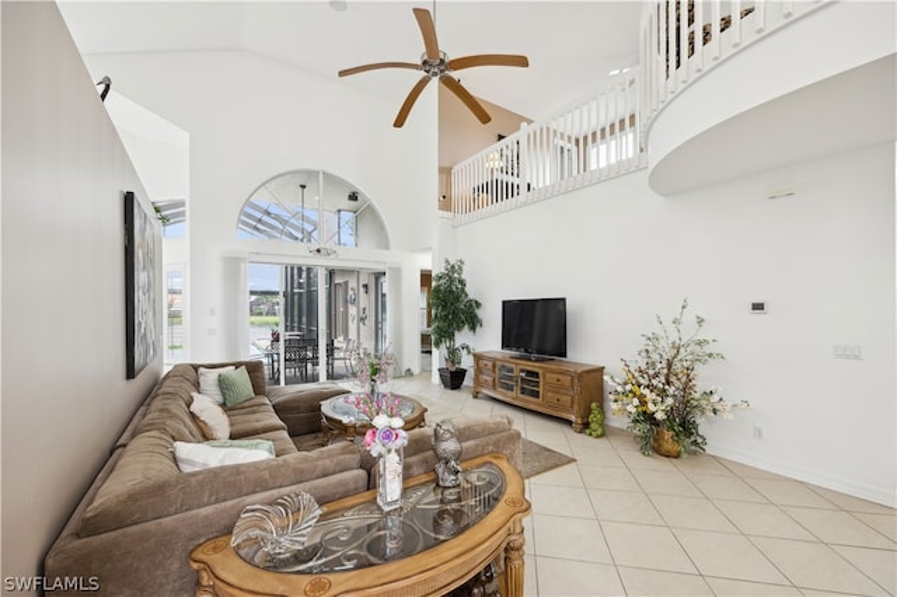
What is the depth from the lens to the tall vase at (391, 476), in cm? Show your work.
Edges: (390, 449), (389, 511)
Real span across the view: about 24.4 cm
Apparent span = sqrt((390 - 389)^2 + (511 - 449)^2) = 62 px
Focal length: about 370 px
Distance from the camera = focal length * real span / apparent span = 370 * 24.4 / 62 = 145.6 cm
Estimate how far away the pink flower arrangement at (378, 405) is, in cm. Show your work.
Edges: (348, 402), (400, 398)
Real span across the view: about 30.0 cm
Apparent span = sqrt((400 - 348)^2 + (402 - 398)^2) = 52 px
Distance from the camera = focal length * real span / apparent span = 370 * 30.0 / 52 = 213.5 cm
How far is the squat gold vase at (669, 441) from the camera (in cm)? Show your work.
Edges: (652, 446), (682, 446)
Real span across the view: about 27.7 cm
Apparent span = 682 - 652 = 30 px
Distance from the camera = focal length * real span / apparent span = 370 * 27.7 / 30 = 341.6 cm
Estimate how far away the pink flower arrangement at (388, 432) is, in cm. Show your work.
Edges: (364, 437), (408, 437)
Real span across the view: about 17.3 cm
Apparent span = 408 - 364 = 44 px
Distance from the camera = focal length * real span / apparent span = 370 * 17.3 / 44 = 145.5 cm
